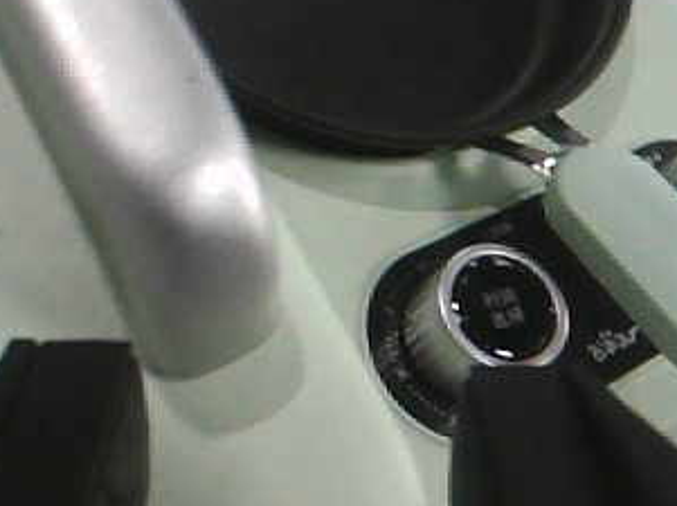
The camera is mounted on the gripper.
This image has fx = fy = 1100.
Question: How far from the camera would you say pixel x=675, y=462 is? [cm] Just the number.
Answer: 9

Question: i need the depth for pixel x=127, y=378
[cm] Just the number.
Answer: 11

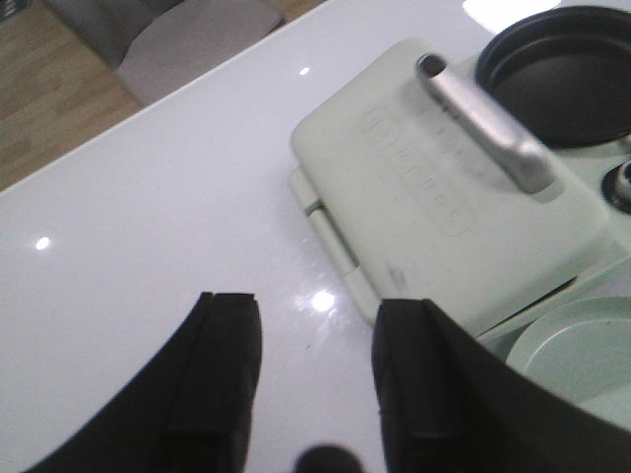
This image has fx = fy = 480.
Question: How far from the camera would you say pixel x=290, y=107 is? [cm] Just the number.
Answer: 64

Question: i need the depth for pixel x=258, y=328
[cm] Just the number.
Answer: 11

